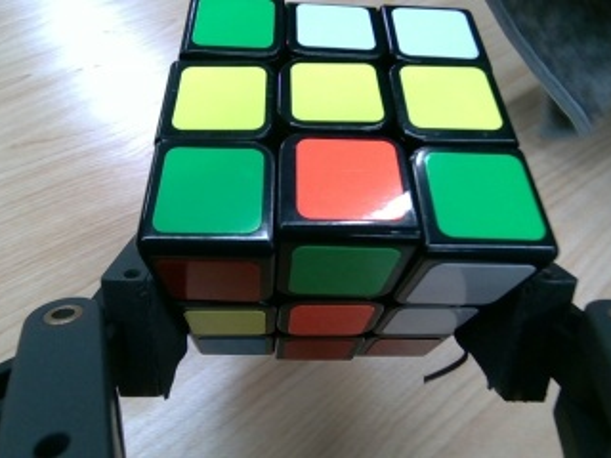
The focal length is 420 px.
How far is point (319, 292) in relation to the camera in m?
0.076

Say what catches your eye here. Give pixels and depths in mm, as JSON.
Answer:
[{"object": "cube", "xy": [340, 180], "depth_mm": 67}]

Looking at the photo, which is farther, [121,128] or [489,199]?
[121,128]

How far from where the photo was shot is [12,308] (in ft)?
0.482

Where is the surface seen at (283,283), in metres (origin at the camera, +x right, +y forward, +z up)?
(-0.004, 0.073, -0.010)

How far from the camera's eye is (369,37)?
84 mm

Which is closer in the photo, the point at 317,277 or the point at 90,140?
the point at 317,277

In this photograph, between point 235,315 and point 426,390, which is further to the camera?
point 426,390

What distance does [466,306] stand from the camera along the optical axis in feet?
0.268

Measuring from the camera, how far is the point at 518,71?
9.52 inches

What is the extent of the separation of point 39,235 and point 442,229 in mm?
167

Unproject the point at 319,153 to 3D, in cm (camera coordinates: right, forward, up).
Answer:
(0.2, 7.0, 1.3)

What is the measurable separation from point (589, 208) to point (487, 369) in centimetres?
13.7

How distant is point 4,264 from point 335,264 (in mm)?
155

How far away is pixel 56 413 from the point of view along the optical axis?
48 millimetres

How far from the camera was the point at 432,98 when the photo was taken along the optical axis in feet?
0.253

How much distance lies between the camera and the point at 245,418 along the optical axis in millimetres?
130

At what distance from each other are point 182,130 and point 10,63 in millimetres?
242
